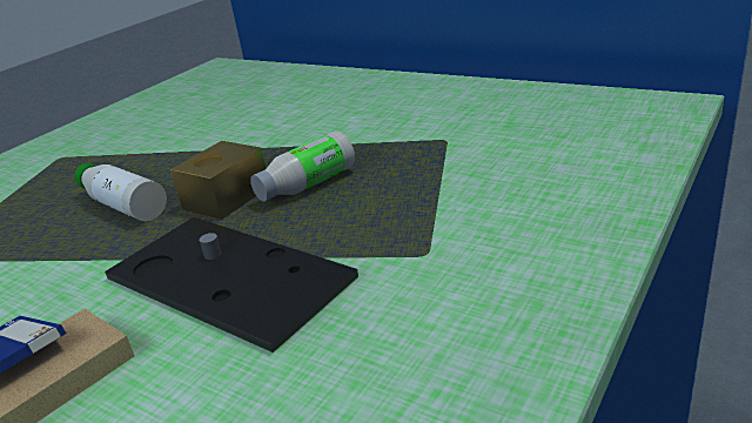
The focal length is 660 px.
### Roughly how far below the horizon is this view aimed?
29°

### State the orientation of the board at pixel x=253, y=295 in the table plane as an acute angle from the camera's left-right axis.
36°

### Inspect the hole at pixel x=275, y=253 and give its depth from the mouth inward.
3 mm

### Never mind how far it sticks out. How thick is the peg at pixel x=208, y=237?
16 mm

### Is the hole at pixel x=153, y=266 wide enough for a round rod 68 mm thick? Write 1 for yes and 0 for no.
0

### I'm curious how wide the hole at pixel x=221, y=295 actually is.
16 mm

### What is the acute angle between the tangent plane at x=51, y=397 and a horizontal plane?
90°

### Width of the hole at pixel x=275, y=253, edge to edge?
18 mm

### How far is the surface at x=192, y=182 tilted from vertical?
0°

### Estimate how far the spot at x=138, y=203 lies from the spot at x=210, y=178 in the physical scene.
89 mm

